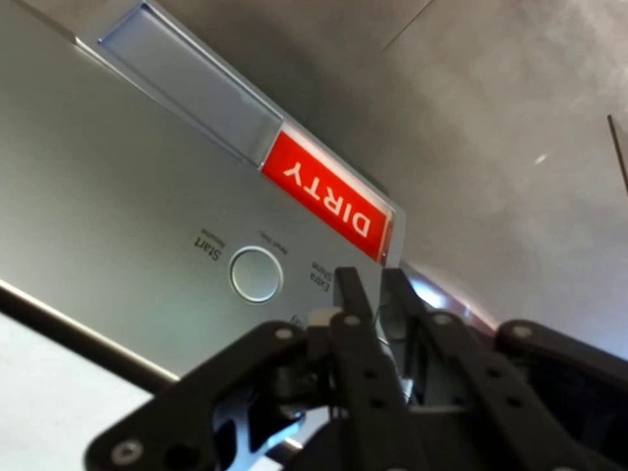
1. How much distance separates the camera from the spot at x=205, y=93, in cm? Round it. Return JSON.
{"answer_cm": 21}
2. the spot at x=572, y=292 or the round button near x=256, y=274 nearer to camera
Return JSON.
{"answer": "round button near x=256, y=274"}
3. Guess how far the red DIRTY label near x=326, y=191 is from the lens. Measure in cm. Round it. Return JSON.
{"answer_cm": 24}
